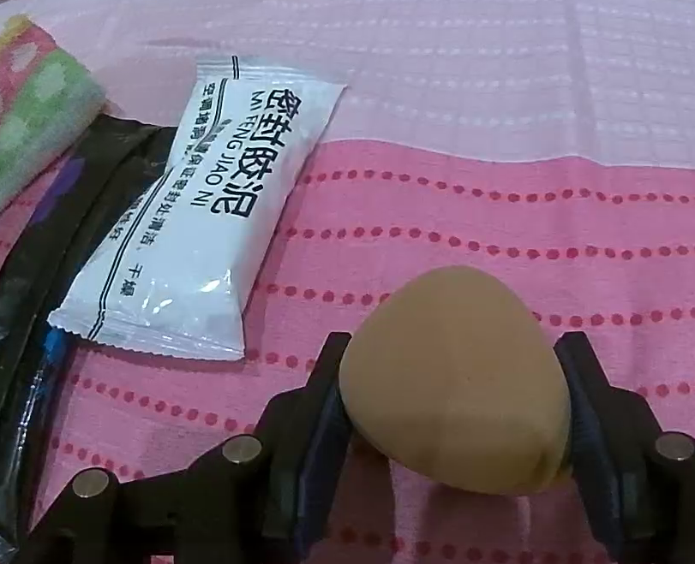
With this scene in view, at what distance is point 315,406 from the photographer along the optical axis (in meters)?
0.094

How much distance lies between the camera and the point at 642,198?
13.7cm

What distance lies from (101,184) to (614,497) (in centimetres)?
17.2

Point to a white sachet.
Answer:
(201, 232)

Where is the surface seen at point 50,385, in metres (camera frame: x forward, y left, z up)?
(0.134, 0.087, -0.032)

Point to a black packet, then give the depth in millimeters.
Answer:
[21,317], 138 millimeters

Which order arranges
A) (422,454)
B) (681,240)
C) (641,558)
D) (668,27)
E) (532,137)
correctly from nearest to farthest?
(641,558) → (422,454) → (681,240) → (532,137) → (668,27)

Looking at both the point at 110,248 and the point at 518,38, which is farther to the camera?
the point at 518,38

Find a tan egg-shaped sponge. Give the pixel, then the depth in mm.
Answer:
(458, 386), 88 mm

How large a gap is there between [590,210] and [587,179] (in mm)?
12

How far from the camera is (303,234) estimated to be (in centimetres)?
15.3

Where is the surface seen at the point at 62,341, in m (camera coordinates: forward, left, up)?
(0.138, 0.084, -0.019)

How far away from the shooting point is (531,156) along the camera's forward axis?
153mm

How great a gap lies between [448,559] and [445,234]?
0.280 feet

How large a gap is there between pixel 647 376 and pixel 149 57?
245mm

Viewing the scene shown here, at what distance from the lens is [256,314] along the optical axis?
14.2 cm

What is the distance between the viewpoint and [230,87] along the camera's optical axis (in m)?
0.175

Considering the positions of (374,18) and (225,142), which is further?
(374,18)

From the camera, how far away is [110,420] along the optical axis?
0.436 ft

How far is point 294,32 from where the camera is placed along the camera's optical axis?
0.216m
